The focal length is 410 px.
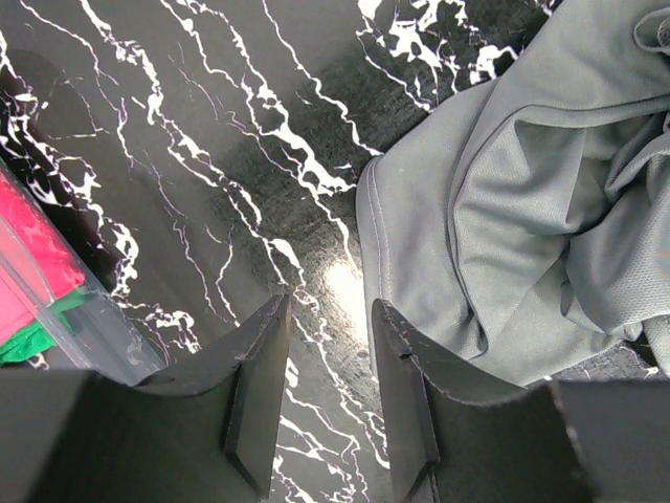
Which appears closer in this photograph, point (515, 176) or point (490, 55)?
point (515, 176)

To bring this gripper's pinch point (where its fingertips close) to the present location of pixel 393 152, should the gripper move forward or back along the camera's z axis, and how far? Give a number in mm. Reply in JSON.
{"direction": "forward", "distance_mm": 95}

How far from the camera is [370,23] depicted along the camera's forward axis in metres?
0.259

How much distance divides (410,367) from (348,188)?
0.687 ft

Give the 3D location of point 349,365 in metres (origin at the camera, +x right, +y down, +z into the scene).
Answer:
(0.009, 0.083, 0.307)

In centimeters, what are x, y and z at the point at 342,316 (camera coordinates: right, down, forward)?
(0.5, 4.5, 30.0)

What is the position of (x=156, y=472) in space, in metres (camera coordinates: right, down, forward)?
(-0.022, 0.026, 0.049)

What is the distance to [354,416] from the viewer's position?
0.315m

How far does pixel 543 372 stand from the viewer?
0.287m

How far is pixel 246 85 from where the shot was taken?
27.6cm

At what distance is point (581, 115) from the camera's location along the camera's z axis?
0.694 ft

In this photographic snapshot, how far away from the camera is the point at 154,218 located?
30.3cm

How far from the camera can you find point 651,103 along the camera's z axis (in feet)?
0.695

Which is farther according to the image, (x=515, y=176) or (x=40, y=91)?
(x=40, y=91)

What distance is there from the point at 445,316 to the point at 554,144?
4.96 inches

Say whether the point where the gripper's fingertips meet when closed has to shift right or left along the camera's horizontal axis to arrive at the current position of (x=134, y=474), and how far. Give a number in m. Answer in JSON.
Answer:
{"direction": "left", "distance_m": 0.020}

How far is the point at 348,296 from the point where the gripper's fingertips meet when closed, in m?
0.148

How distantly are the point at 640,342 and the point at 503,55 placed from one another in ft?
0.702

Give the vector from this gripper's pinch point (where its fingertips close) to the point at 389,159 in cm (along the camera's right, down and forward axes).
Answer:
(3.4, -7.7, 9.6)

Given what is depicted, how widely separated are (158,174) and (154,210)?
2.7 centimetres

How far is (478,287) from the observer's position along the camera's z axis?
258 mm

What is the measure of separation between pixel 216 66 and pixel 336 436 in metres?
0.287

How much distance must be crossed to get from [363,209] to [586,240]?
132mm

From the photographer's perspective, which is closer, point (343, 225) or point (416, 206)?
point (416, 206)

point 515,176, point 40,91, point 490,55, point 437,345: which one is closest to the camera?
point 437,345

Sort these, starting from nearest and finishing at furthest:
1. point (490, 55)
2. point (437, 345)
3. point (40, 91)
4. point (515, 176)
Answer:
1. point (437, 345)
2. point (515, 176)
3. point (490, 55)
4. point (40, 91)

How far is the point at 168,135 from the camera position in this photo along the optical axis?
0.290 m
